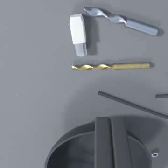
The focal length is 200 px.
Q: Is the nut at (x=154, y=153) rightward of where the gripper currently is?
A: Yes
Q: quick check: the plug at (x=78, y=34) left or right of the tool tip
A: Left
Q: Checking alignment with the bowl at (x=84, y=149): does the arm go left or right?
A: Left
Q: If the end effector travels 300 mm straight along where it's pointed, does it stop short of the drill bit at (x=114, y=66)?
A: No
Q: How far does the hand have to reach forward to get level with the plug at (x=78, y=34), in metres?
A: 0.094 m
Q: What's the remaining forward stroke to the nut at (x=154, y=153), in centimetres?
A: 10.6 cm
